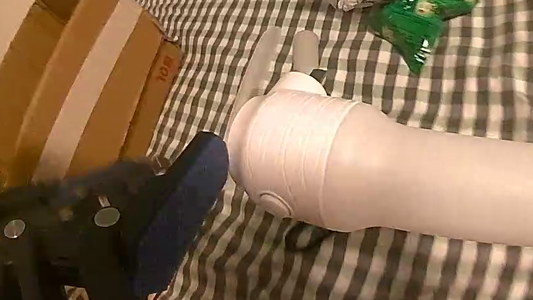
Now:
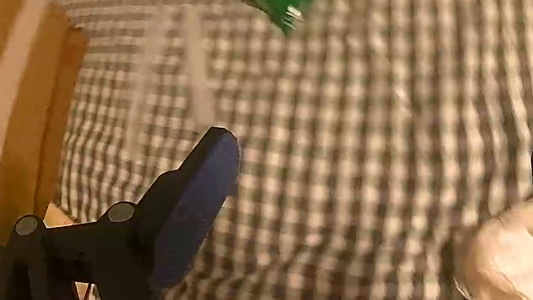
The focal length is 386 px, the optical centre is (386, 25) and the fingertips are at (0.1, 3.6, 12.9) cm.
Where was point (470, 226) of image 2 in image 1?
out of view
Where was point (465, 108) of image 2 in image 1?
out of view
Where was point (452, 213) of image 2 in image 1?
out of view
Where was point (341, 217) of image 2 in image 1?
[460, 279]
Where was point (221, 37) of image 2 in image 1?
[339, 67]
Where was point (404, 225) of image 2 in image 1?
[531, 291]
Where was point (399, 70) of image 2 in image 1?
out of view
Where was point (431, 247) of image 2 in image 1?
out of view
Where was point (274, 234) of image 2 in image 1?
[380, 291]
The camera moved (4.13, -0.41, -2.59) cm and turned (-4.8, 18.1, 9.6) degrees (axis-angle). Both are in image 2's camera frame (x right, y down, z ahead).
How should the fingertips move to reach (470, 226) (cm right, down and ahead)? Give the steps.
Same point in image 1: out of view, so can't triangulate
Depth ≈ 21.5 cm
Right of the camera ≈ 5.3 cm
Down from the camera ≈ 12.7 cm
From the fingertips = (right, down, depth) - fingertips = (5.3, 12.7, 21.5) - (0.1, 3.6, 12.9) = (5.2, 9.1, 8.6) cm
Between the fingers? no
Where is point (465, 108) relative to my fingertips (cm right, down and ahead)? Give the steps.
Same point in image 1: out of view, so can't triangulate
Depth ≈ 25.9 cm
Right of the camera ≈ 5.5 cm
Down from the camera ≈ 5.8 cm
From the fingertips = (right, down, depth) - fingertips = (5.5, 5.8, 25.9) - (0.1, 3.6, 12.9) = (5.4, 2.2, 13.0) cm
Between the fingers? no
